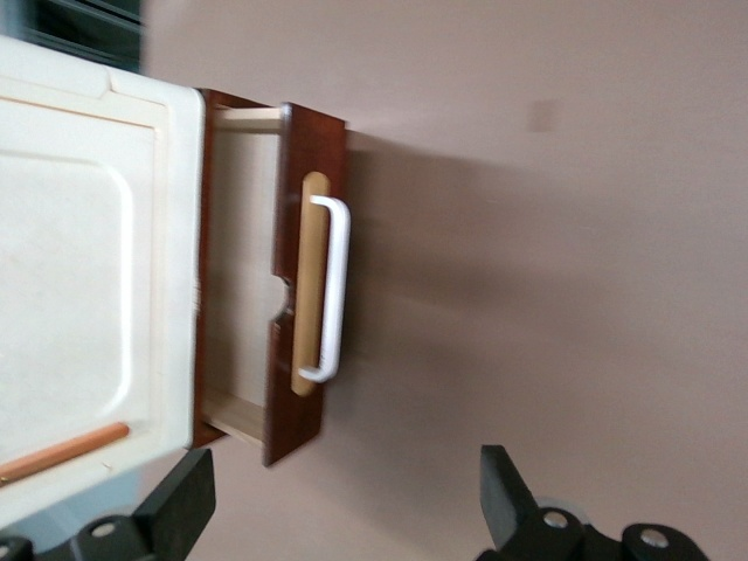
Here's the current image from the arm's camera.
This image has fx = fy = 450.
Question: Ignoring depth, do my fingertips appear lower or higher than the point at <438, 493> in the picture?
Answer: higher

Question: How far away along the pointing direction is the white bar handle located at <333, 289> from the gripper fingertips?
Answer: 24.6 centimetres

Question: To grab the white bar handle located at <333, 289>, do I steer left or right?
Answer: left

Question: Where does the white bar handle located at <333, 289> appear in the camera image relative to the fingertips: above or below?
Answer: above

